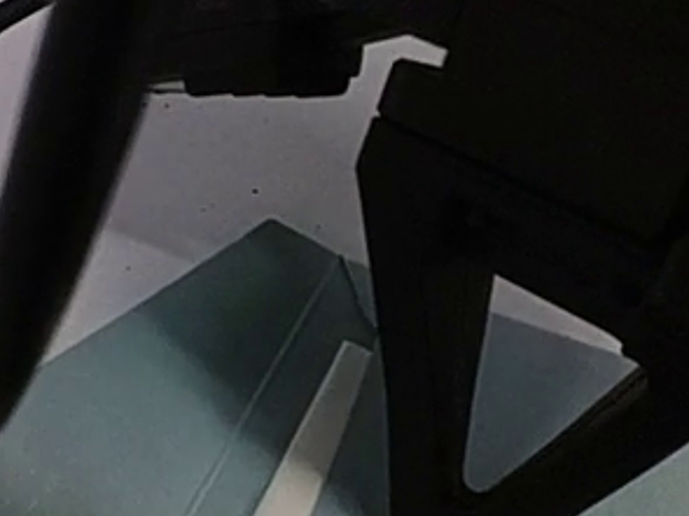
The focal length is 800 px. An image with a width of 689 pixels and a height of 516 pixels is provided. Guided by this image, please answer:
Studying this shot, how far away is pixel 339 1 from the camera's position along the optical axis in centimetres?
8.3

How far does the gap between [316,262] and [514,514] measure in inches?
3.26

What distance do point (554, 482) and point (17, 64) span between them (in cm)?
20.9

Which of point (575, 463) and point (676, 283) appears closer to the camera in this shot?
point (676, 283)

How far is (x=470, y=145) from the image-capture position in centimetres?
8.7

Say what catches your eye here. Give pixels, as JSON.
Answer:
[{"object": "looping black cable", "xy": [52, 113]}]

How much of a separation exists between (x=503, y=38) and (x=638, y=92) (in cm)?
1.5

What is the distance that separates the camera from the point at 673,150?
69mm

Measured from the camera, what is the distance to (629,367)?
0.540ft

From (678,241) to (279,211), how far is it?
13.5cm

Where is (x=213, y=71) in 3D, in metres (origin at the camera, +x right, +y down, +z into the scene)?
(-0.024, -0.034, 0.139)

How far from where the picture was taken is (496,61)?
7.9cm

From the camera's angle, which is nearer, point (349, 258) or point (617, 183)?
point (617, 183)

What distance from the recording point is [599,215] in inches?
3.12

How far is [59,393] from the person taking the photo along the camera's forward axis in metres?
0.170

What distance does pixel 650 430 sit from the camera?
0.102 meters

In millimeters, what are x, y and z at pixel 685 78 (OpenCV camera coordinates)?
(31, -16, 66)

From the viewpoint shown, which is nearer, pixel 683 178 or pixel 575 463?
pixel 683 178
